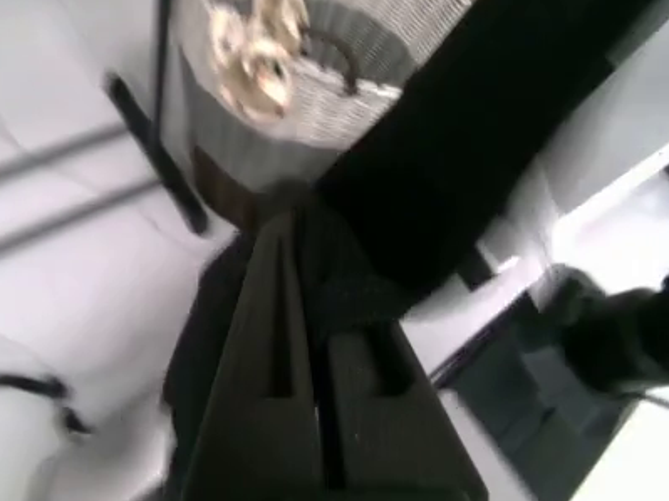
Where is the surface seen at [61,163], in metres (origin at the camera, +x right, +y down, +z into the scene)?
(-0.526, -0.167, 0.981)

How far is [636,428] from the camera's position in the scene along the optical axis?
1175 millimetres

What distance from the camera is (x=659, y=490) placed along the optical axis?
1134mm

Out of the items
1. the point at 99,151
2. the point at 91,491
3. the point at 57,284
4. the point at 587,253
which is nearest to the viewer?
the point at 91,491

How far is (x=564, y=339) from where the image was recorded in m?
0.55

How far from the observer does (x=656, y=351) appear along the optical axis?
0.47 m

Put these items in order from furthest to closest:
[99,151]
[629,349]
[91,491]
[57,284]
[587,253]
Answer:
[587,253]
[99,151]
[57,284]
[91,491]
[629,349]

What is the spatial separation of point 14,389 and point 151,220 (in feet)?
1.25

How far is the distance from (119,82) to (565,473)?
101.3 cm

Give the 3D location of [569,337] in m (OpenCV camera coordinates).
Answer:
(0.215, 0.082, 0.544)

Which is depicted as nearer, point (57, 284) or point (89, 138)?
point (57, 284)

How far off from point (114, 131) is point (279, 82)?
21.51 inches

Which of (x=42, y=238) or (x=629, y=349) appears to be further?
(x=42, y=238)

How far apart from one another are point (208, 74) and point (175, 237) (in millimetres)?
385

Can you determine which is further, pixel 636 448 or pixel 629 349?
pixel 636 448

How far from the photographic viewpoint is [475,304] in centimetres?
117.6

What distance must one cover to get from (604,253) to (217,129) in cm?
97.6

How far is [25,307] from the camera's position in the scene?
2.780 feet

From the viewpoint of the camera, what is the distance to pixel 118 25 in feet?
3.86

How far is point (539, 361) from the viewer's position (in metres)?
0.54

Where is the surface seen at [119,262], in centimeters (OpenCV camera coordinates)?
(-38.8, 2.3, 94.1)

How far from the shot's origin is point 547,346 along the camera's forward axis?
0.55m

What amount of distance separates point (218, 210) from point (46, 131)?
0.38m
